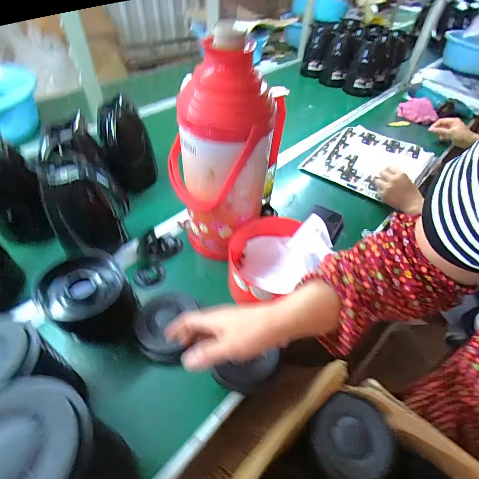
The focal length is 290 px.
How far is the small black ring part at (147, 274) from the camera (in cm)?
58.2
